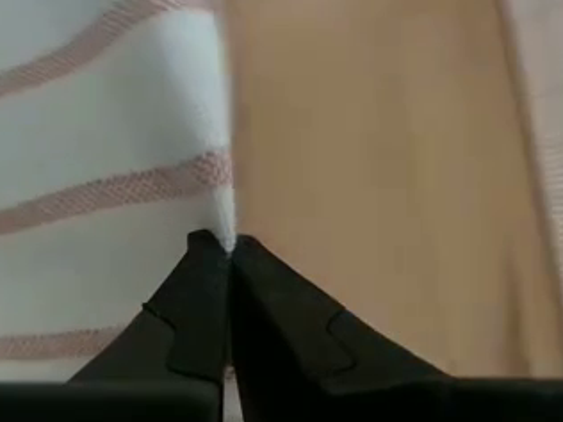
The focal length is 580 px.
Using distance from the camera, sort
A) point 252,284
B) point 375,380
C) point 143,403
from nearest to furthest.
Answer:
point 143,403, point 375,380, point 252,284

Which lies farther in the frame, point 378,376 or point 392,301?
point 392,301

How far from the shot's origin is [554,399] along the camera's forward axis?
1.60 inches

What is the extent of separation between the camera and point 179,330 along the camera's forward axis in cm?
6.9

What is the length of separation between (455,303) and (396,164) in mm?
72

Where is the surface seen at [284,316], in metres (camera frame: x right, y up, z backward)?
(0.000, -0.013, -0.076)

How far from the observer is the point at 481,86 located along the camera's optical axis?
31.6cm

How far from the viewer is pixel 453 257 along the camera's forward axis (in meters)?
0.300

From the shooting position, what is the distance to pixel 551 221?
0.319 m

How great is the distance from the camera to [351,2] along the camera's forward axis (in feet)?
0.957

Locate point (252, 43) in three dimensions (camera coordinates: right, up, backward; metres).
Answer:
(-0.014, 0.079, -0.269)

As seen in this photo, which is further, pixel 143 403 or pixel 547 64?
pixel 547 64

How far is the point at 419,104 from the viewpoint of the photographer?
301 mm

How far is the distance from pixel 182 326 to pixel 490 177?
0.270m

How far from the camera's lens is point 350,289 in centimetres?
27.7

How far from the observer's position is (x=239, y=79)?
265mm

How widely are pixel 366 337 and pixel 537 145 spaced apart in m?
0.281

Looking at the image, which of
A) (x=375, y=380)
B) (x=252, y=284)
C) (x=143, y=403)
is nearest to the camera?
(x=143, y=403)

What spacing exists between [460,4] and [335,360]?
29.4 centimetres

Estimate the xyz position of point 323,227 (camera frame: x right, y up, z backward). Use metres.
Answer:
(0.018, -0.007, -0.275)

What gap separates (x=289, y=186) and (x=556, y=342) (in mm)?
159

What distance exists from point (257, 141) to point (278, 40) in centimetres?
5.1

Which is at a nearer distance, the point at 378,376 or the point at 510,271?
the point at 378,376
